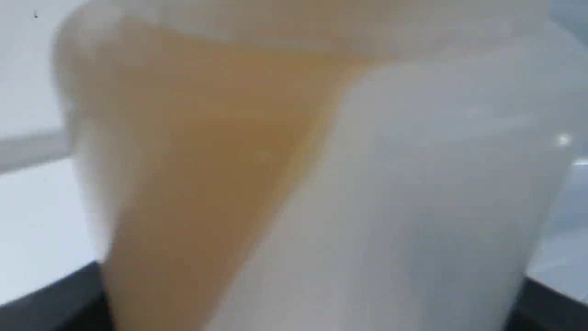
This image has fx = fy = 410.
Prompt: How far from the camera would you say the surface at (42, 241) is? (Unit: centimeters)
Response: Approximately 36.1 cm.

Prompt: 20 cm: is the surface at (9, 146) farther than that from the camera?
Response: Yep.

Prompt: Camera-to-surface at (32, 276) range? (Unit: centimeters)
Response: Approximately 38.3 cm.

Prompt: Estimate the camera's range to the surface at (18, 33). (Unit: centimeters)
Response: Approximately 21.5 cm.

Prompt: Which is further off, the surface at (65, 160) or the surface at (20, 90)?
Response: The surface at (65, 160).

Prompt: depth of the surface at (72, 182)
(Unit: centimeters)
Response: Approximately 34.1 cm.

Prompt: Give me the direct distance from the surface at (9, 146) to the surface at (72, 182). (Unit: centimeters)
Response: Approximately 8.8 cm.

